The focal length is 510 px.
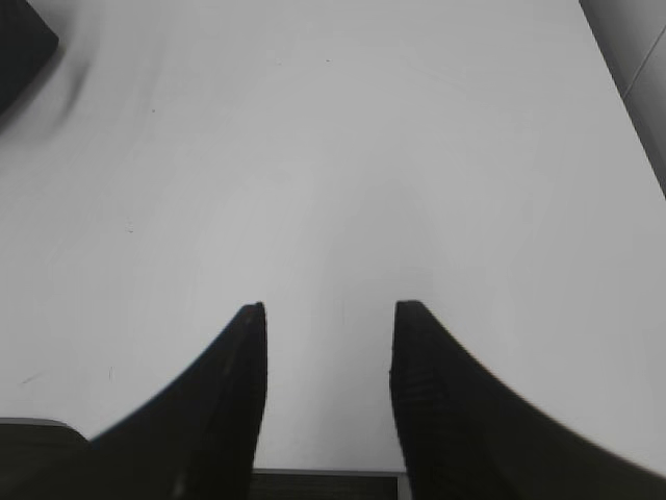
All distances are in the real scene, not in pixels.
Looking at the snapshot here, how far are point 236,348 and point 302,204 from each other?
1.045 feet

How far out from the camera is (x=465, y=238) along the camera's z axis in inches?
15.49

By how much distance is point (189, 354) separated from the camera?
0.339m

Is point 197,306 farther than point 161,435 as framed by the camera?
Yes

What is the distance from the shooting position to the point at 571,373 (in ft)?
1.095

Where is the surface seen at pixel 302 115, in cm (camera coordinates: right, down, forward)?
(-3.0, -10.6, 46.9)

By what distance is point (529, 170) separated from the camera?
43.3cm

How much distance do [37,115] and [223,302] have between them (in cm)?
26.6

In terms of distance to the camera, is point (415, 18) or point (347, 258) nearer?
point (347, 258)

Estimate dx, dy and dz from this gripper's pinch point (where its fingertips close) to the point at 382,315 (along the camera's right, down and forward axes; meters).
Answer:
(0.034, 0.033, 0.235)

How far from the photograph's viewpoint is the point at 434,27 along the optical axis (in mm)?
546

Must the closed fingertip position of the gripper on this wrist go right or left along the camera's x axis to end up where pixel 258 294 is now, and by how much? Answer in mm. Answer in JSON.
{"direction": "left", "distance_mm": 54}

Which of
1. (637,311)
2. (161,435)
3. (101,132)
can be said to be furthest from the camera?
(101,132)

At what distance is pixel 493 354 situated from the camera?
0.341 metres

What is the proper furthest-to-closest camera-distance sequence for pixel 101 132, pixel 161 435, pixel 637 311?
1. pixel 101 132
2. pixel 637 311
3. pixel 161 435

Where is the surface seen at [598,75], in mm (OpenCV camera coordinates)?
(258, -152, 503)

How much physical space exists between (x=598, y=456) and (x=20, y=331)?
1.233 ft

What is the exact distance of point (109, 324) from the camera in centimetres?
35.1

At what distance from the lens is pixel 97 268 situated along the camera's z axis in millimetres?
375

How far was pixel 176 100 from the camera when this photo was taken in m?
0.478

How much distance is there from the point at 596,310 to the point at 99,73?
481 mm

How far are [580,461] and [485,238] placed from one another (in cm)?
34.2

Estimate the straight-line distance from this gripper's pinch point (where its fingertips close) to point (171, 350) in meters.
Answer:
0.250

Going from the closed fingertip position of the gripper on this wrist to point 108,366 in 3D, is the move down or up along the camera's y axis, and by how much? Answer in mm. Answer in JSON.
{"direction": "down", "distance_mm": 62}

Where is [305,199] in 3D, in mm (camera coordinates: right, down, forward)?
(-24, -26, 413)

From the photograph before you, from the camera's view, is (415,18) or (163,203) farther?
(415,18)

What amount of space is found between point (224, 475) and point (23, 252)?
374 mm
